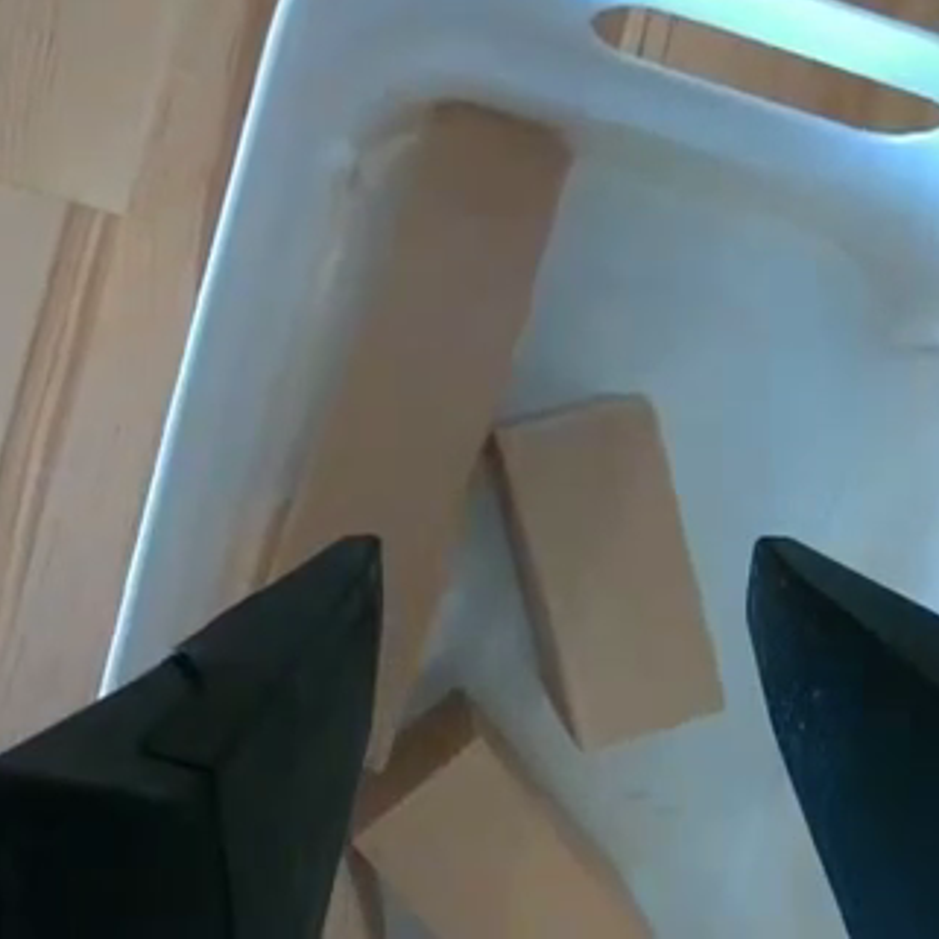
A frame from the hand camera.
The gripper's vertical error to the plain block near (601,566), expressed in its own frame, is 0.03m down.
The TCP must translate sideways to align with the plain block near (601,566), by 0.01m right.
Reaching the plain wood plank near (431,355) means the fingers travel 0.02m left, 0.01m up and 0.07m forward.
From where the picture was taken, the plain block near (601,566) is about 0.18m away.
